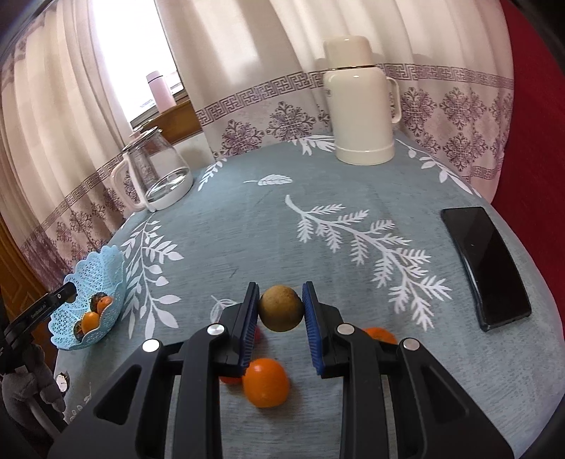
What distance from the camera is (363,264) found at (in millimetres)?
215

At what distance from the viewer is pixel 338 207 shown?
292 mm

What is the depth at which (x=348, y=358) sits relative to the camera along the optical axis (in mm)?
66

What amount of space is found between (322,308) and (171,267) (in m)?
0.28

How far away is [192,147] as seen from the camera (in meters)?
0.65

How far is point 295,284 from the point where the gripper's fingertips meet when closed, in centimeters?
9.6

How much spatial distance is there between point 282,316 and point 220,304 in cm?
14.2

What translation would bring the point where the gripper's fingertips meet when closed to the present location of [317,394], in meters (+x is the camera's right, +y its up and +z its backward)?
(0.028, -0.089, -0.004)

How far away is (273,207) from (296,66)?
41.0cm

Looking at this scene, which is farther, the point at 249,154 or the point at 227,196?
the point at 249,154

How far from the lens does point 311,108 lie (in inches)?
20.36

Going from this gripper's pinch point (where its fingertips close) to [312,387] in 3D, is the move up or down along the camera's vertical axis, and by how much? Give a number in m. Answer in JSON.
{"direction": "down", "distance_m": 0.085}

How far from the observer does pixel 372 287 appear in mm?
193

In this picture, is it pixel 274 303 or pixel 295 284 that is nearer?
pixel 274 303

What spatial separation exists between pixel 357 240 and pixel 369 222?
0.03 meters

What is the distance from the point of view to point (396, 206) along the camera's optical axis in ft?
0.86

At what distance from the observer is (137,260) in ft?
1.13

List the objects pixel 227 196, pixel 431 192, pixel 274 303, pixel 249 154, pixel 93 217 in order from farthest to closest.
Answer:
1. pixel 93 217
2. pixel 249 154
3. pixel 227 196
4. pixel 431 192
5. pixel 274 303

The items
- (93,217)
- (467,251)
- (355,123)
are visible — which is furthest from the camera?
(93,217)

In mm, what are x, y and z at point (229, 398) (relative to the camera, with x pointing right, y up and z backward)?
(-44, -142, -143)

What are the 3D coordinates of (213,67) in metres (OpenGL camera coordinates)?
(-0.184, 0.457, -0.451)

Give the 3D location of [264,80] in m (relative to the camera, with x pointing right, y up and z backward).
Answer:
(-0.043, 0.415, -0.487)

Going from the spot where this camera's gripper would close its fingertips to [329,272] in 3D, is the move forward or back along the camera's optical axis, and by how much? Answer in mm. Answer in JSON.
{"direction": "forward", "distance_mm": 92}

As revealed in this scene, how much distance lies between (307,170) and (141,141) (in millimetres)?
380

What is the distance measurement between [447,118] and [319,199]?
623mm

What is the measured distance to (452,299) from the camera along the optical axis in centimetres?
14.9

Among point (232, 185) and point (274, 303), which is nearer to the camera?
point (274, 303)
